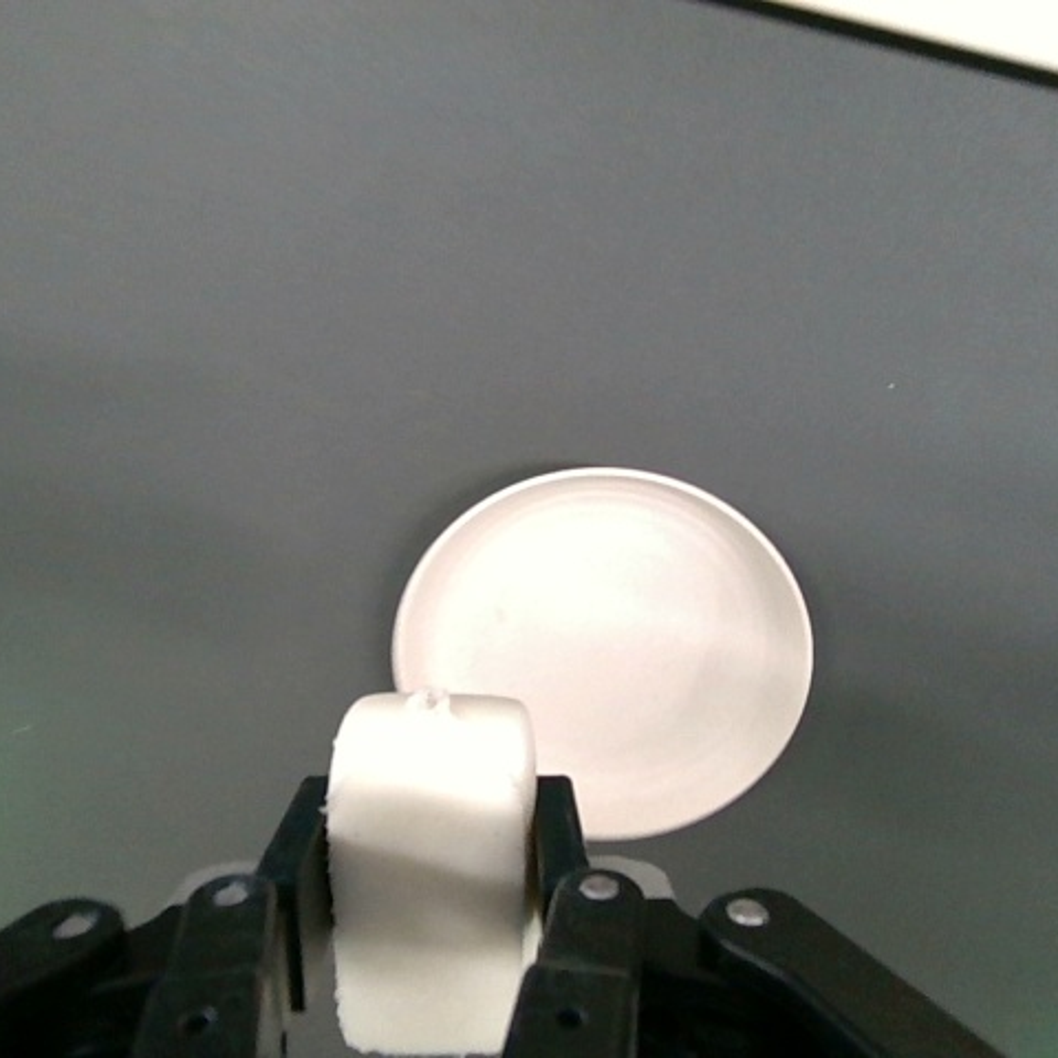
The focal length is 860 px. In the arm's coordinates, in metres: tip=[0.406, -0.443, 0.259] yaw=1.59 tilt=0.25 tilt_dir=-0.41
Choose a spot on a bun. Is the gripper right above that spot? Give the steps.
Bun: at (433, 871)
Spot straight below the gripper: (438, 861)
Offset right in the picture ≈ 0.003 m
Offset up in the picture ≈ 0.016 m
Picture right, in the arm's axes = (cos(yaw), sin(yaw)) = (cos(1.59), sin(1.59)) = (-0.019, 1.000)
Picture up, in the arm's axes = (-sin(yaw), cos(yaw)) = (-1.000, -0.019)
Move = offset right × picture right + offset up × picture up = 0.003 × (-0.019, 1.000) + 0.016 × (-1.000, -0.019) = (-0.016, 0.003) m
New position = tip + move = (0.406, -0.443) + (-0.016, 0.003) = (0.390, -0.440) m
Distance to move = √((-0.016)² + 0.003²) = 0.016 m
Lined up (within 0.02 m)? 0.016 < 0.02, so yes
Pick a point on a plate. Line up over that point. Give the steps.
Plate: at (618, 640)
Spot straight below the gripper: (438, 861)
Offset right in the picture ≈ 0.046 m
Offset up in the picture ≈ -0.071 m (measured parallel to the ground, though from here the point appears above the landing spot)
Picture right, in the arm's axes = (cos(yaw), sin(yaw)) = (cos(1.59), sin(1.59)) = (-0.019, 1.000)
Picture up, in the arm's axes = (-sin(yaw), cos(yaw)) = (-1.000, -0.019)
Move = offset right × picture right + offset up × picture up = 0.046 × (-0.019, 1.000) + (-0.071) × (-1.000, -0.019) = (0.070, 0.047) m
New position = tip + move = (0.406, -0.443) + (0.070, 0.047) = (0.476, -0.396) m
Distance to move = √(0.070² + 0.047²) = 0.084 m
Lined up to begin with (within 0.02 m)? 0.084 ≥ 0.02, so no
